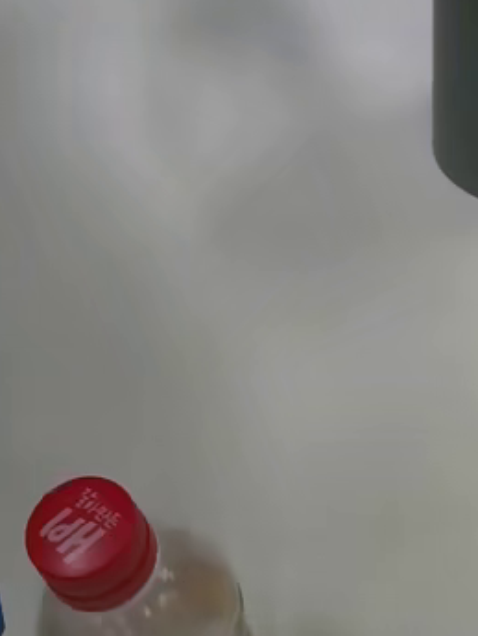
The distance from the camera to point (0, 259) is 57.3 centimeters.
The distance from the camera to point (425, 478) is 41.5 centimeters.
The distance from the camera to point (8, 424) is 46.7 centimeters.
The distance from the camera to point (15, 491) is 43.4 centimeters.
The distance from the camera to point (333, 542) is 39.5 centimeters.
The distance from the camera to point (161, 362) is 49.1 centimeters.
